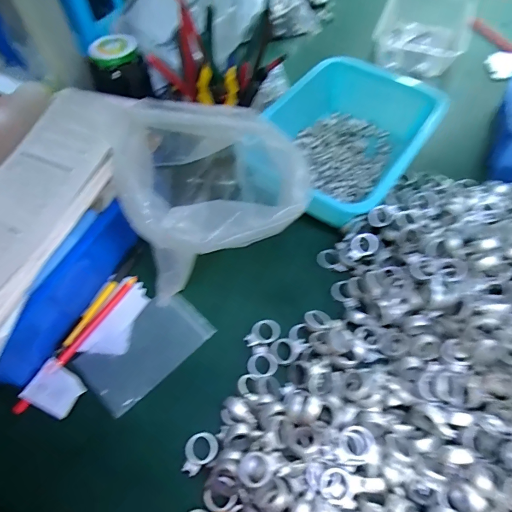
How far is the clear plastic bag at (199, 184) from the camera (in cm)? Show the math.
Edges: (64, 90), (173, 295)
Physical size across the line of sight ≈ 24.1 cm
Size in pixels = √((173 − 64)² + (295 − 90)²) = 232 px
Focal length ≈ 370 px
Distance from the camera = focal length × physical size ÷ size in pixels = 370 × 24.1 ÷ 232 = 38.4 cm
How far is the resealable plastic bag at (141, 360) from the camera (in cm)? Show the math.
Edges: (93, 392), (192, 305)
Physical size across the line of sight ≈ 14.2 cm
Size in pixels = √((192 − 93)² + (392 − 305)²) = 132 px
Distance from the camera = focal length × physical size ÷ size in pixels = 370 × 14.2 ÷ 132 = 39.8 cm
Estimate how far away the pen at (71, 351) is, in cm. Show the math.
Edges: (132, 276), (13, 414)
Physical size across the line of sight ≈ 19.3 cm
Size in pixels = √((132 − 13)² + (414 − 276)²) = 182 px
Distance from the camera = focal length × physical size ÷ size in pixels = 370 × 19.3 ÷ 182 = 39.2 cm
